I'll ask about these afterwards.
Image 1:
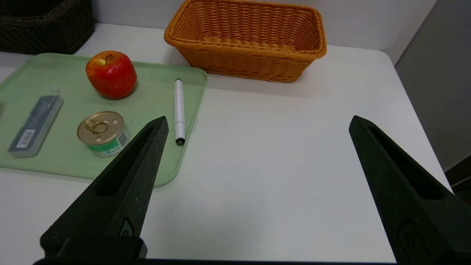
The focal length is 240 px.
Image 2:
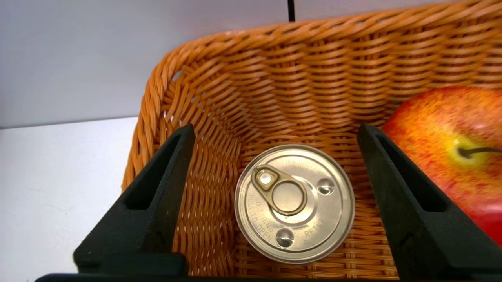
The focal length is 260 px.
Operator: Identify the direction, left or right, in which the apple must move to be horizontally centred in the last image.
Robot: left
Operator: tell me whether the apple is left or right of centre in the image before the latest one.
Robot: left
